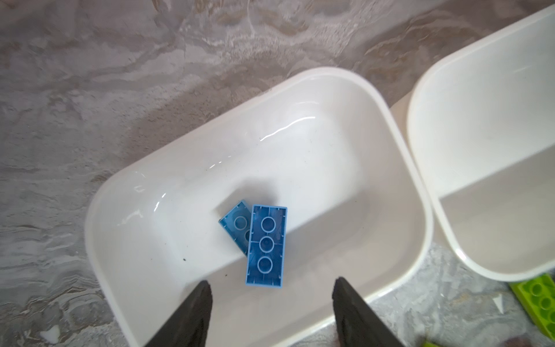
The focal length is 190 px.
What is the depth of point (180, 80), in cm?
20.2
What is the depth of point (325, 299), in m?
0.158
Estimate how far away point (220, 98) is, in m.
0.203
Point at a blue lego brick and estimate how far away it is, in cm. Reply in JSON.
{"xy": [266, 243], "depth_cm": 17.0}
